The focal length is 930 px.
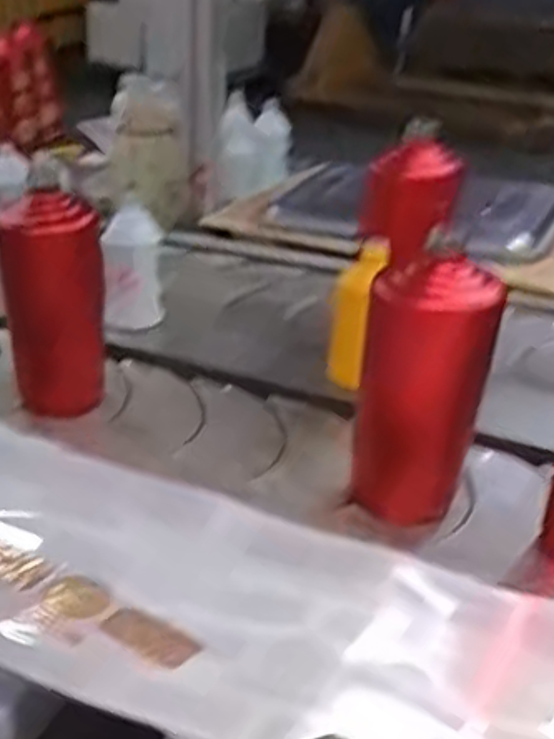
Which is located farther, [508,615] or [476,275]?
[476,275]

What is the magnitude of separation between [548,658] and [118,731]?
10.17 inches

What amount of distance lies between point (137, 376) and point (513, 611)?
0.404 m

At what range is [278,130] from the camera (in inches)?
55.62

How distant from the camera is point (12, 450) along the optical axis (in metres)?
0.634

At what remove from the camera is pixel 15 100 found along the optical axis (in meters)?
1.487

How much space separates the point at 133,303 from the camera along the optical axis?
2.960 feet

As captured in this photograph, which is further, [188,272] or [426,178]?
[188,272]

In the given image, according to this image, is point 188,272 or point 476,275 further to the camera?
point 188,272

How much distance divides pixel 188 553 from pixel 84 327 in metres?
0.274

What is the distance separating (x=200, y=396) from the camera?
31.87 inches

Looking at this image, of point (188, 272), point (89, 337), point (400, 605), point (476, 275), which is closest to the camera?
point (400, 605)

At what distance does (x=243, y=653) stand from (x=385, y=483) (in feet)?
0.699

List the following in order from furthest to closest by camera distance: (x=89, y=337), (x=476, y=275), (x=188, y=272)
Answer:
(x=188, y=272) → (x=89, y=337) → (x=476, y=275)

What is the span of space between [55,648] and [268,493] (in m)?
0.259

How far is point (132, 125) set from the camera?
123.1cm

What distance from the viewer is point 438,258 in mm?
627

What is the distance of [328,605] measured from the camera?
0.532 meters

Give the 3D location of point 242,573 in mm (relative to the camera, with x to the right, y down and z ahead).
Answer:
(-21, 123, 550)

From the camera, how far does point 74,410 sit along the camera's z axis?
77.4 centimetres

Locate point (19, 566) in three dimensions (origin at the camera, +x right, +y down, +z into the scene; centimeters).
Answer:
(-15.8, 12.0, 54.2)

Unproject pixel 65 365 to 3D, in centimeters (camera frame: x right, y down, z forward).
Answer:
(-17.4, -0.3, 75.6)

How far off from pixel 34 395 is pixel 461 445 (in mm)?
335
